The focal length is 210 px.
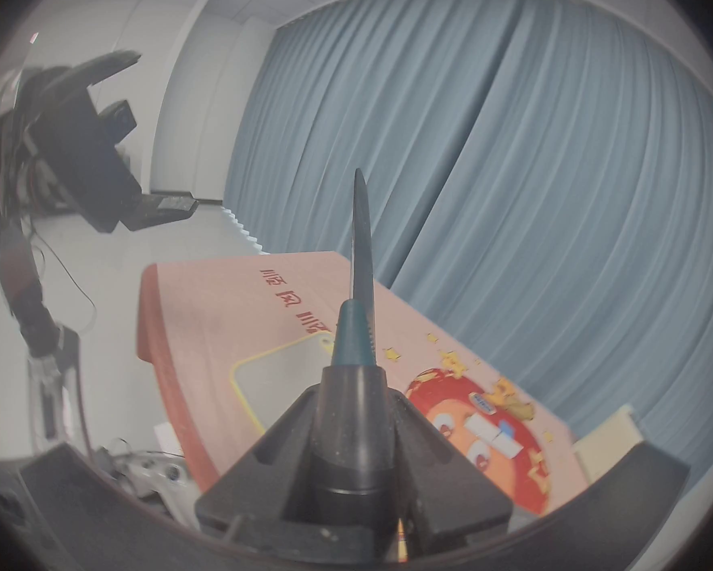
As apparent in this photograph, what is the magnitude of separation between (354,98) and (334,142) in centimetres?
34.0

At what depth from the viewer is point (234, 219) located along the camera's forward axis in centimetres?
257.8

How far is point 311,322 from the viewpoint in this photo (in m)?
0.408

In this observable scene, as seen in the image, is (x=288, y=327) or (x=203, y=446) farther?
(x=288, y=327)

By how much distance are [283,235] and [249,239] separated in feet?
2.324

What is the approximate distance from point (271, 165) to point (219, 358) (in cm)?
215.5

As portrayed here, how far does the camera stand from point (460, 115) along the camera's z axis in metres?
0.786

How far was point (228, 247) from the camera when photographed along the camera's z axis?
6.422 feet

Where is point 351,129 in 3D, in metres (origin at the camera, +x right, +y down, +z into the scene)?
(-0.038, -1.076, 1.240)

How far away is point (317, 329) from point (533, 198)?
1016mm

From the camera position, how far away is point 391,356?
16.09 inches

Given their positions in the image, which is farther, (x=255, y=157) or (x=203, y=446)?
(x=255, y=157)

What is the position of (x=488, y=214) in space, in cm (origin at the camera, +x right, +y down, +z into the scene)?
(60.8, -32.3, 83.8)

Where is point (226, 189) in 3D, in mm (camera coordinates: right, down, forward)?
(-1977, -1452, 2681)

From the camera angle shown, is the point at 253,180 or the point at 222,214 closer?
the point at 253,180

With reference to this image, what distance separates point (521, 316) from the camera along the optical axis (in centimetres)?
80.4

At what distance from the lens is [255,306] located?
0.382 meters

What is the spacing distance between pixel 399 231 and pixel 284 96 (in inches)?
75.47

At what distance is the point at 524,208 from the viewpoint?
2.445 ft

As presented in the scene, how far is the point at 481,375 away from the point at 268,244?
214.7cm

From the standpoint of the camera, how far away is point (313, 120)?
1.385m

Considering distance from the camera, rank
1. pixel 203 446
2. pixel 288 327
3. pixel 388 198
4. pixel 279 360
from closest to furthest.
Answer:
pixel 203 446 → pixel 279 360 → pixel 288 327 → pixel 388 198

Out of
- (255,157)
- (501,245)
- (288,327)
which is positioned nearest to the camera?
(288,327)
